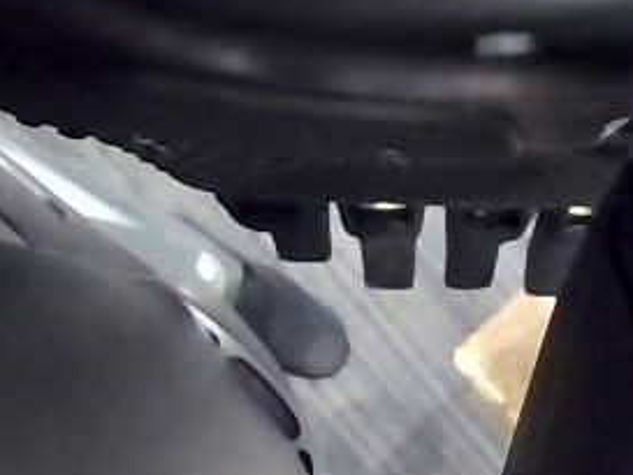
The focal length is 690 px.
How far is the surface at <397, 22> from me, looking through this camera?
4.9 centimetres.
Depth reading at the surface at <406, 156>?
6.5 centimetres.
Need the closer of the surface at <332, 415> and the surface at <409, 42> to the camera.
The surface at <409, 42>.
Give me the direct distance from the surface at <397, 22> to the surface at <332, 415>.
60.4 centimetres.
